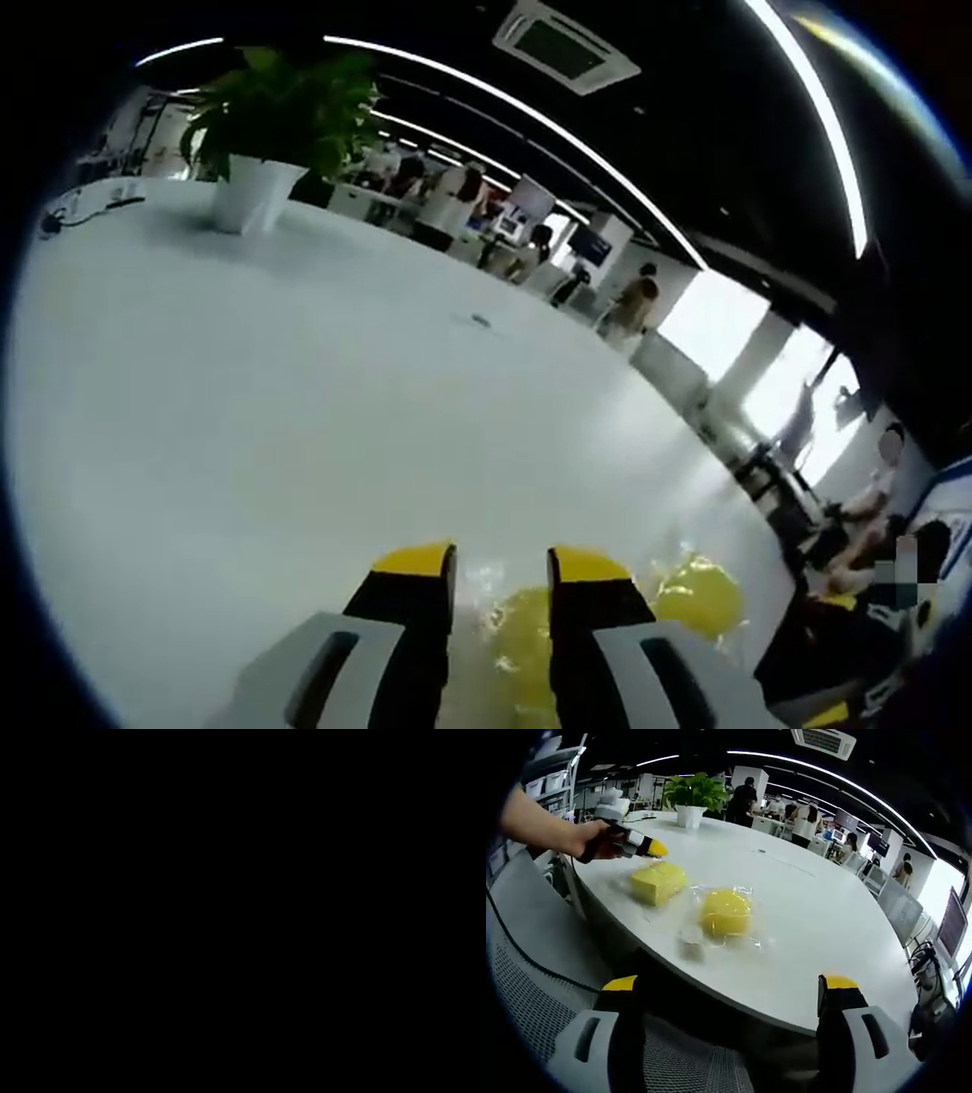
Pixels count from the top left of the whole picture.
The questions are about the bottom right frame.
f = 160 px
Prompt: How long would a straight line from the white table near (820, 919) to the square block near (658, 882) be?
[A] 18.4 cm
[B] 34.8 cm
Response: B

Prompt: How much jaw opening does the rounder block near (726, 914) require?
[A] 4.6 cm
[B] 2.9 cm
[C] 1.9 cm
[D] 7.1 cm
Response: D

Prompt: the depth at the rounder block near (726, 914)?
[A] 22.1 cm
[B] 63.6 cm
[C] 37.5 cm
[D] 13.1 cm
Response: A

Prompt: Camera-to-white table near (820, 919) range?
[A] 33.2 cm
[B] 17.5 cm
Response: A

